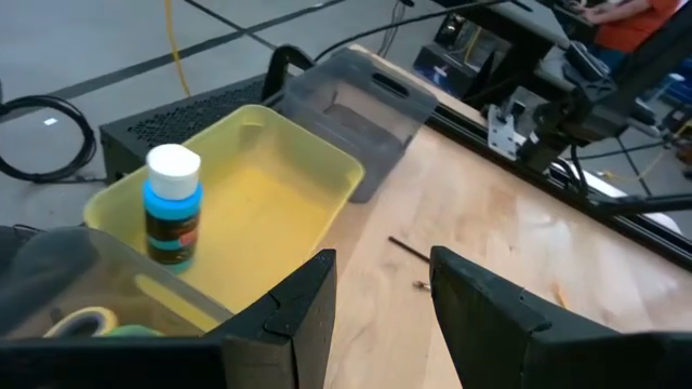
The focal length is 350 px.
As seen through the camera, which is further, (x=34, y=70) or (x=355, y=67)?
(x=34, y=70)

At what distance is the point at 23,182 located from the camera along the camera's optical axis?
1129 mm

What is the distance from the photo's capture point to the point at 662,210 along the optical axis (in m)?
0.527

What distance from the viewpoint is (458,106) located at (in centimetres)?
68.1

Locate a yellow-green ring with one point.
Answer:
(82, 322)

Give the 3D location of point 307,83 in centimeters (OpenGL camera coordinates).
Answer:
(-4.6, 12.6, -38.5)

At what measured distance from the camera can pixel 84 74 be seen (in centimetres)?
158.6

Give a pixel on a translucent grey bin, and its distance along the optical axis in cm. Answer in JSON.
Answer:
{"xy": [65, 269], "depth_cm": 17.5}

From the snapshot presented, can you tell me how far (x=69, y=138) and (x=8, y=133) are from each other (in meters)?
0.170

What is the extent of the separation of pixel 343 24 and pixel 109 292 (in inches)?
137.83

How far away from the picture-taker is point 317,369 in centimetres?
7.7

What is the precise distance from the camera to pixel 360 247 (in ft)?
1.116

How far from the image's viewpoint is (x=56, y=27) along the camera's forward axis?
1.743 meters

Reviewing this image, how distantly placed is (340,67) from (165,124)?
0.479 metres

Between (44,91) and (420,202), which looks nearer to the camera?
(420,202)

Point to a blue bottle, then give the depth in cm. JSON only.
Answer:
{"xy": [172, 211], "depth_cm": 20.7}

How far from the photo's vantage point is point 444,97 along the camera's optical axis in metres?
0.682

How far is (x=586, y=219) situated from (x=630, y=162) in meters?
3.767

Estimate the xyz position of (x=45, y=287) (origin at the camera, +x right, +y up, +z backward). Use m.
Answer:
(-0.154, -0.046, -0.176)

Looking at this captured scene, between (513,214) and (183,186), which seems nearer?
(183,186)
